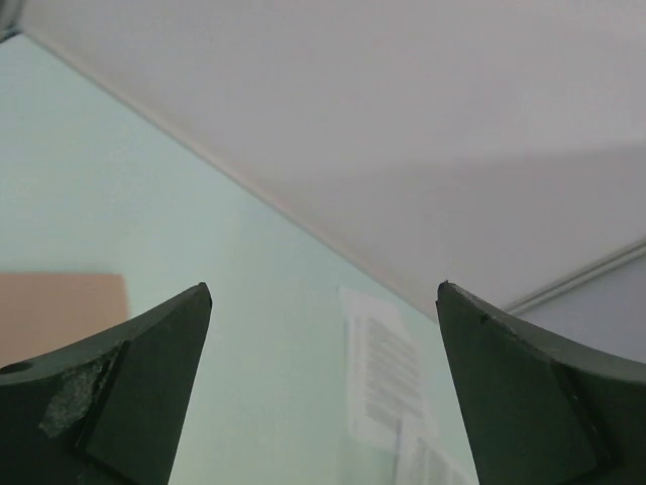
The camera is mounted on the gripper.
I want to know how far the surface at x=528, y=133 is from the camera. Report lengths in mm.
Estimated at 690 millimeters.
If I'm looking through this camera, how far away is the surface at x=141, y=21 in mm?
The depth is 575 millimeters.
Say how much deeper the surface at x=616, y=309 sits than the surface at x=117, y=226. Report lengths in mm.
Looks like 381 millimeters.
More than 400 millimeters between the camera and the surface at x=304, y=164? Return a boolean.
true
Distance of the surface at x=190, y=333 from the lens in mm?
The depth is 127 millimeters.
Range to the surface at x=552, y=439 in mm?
It's about 74 millimeters away.
